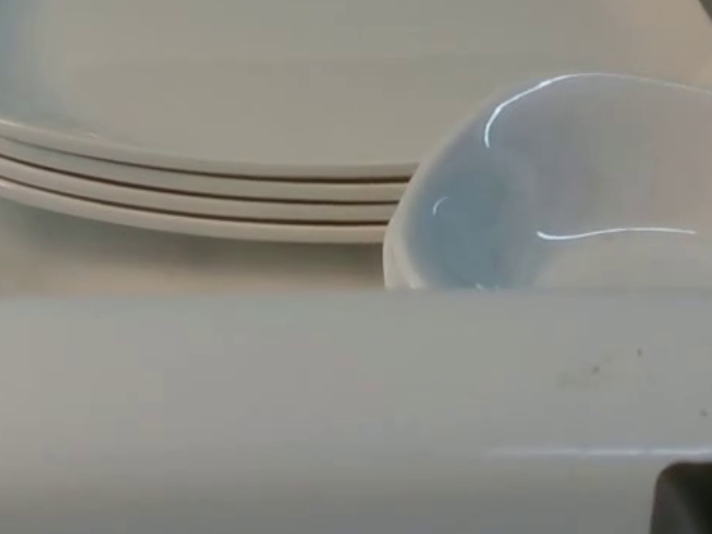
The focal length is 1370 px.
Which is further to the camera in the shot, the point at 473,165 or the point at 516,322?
the point at 473,165

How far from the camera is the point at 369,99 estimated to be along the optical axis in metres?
0.41

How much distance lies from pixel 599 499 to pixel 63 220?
285 mm

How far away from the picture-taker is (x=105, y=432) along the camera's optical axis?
0.439ft

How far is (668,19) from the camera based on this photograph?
441 mm

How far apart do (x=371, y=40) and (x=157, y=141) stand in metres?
0.09

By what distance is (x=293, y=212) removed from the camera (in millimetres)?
367

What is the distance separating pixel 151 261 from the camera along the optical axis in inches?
15.08

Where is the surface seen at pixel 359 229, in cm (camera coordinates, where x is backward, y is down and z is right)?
(-37.0, -1.0, 0.1)

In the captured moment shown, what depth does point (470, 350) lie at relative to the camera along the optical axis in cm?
14.4

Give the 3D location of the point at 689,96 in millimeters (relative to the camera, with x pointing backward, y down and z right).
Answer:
(-326, -40, 77)

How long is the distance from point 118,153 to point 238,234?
0.129 ft

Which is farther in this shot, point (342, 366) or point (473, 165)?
point (473, 165)

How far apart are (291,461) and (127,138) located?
0.26 m

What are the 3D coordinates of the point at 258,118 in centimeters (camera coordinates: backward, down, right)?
(-40.1, -4.4, -2.9)

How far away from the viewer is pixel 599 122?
0.32m

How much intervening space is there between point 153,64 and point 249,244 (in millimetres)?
73

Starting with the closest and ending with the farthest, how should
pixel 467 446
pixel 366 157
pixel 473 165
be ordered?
pixel 467 446 → pixel 473 165 → pixel 366 157

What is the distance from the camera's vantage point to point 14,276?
1.245 ft

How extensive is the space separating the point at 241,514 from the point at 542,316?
3.9 cm

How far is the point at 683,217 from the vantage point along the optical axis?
0.32 m

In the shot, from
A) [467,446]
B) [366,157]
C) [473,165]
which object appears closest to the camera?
[467,446]
